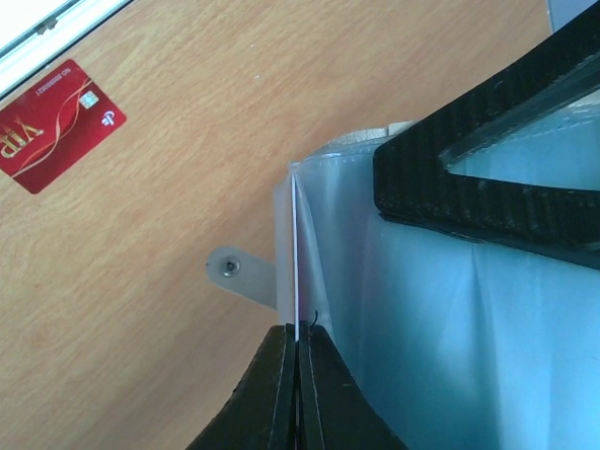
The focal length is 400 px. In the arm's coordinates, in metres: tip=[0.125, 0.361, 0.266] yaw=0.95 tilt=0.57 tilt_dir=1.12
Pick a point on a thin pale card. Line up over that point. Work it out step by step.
Thin pale card: at (295, 246)
Where the gripper would land: (117, 147)
Error right in the image ≈ 0.007 m
Error up in the image ≈ 0.019 m, after correcting for the viewing angle (in raw pixels, the point is below the landing spot)
Image right, in the arm's axes = (cos(yaw), sin(yaw)) = (cos(0.95), sin(0.95)) = (0.582, 0.813)
Image up, in the arm's axes = (-sin(yaw), cos(yaw)) = (-0.813, 0.582)
Move = error right * image right + error up * image up = 0.007 * (0.582, 0.813) + 0.019 * (-0.813, 0.582) = (-0.011, 0.017) m
Target = tip + move = (0.125, 0.361) + (-0.011, 0.017) = (0.114, 0.378) m
Length of the move = sqrt((-0.011)^2 + 0.017^2) = 0.02025 m
Lined up before moving (within 0.02 m)? 0.02025 >= 0.02, so no
